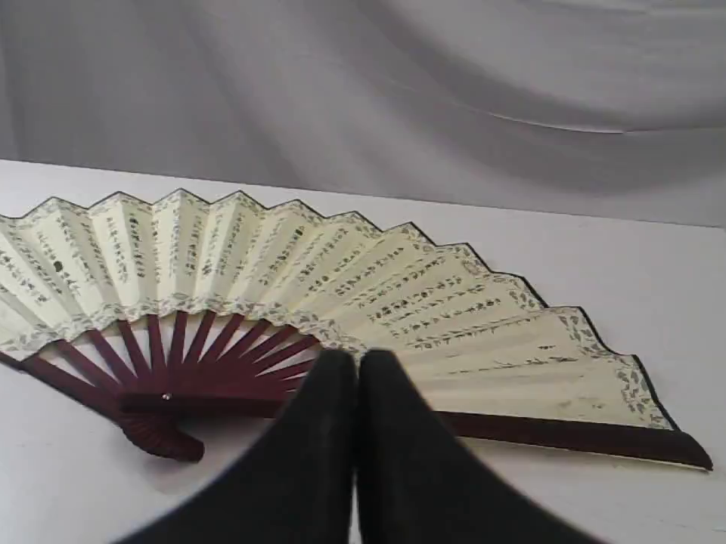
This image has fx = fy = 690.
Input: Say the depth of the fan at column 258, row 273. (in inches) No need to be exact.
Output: 21
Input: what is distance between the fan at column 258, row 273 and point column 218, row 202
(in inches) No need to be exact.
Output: 5
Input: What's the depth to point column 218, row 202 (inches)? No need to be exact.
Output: 25
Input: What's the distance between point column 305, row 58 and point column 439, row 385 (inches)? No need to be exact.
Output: 43
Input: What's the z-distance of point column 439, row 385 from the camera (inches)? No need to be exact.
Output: 17
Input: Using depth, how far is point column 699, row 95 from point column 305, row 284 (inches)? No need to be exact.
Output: 49
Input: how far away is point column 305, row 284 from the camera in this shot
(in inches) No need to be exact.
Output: 20
